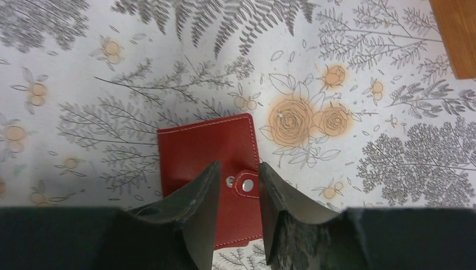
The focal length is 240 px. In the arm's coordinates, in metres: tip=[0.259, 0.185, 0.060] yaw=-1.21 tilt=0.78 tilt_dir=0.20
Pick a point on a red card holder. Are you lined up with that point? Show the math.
Red card holder: at (219, 140)
Spot straight below the gripper: (231, 155)
Offset right in the picture ≈ -0.010 m
Offset up in the picture ≈ 0.012 m
Picture right, in the arm's axes = (cos(yaw), sin(yaw)) = (cos(-1.21), sin(-1.21)) = (0.353, -0.936)
Picture up, in the arm's axes = (-sin(yaw), cos(yaw)) = (0.936, 0.353)
Move = offset right · picture right + offset up · picture up = -0.010 · (0.353, -0.936) + 0.012 · (0.936, 0.353) = (0.008, 0.014) m
Goal = tip + move = (0.259, 0.185) + (0.008, 0.014) = (0.267, 0.199) m
Distance to move = √(0.008² + 0.014²) = 0.016 m
Lined up (within 0.02 m)? 0.016 < 0.02, so yes
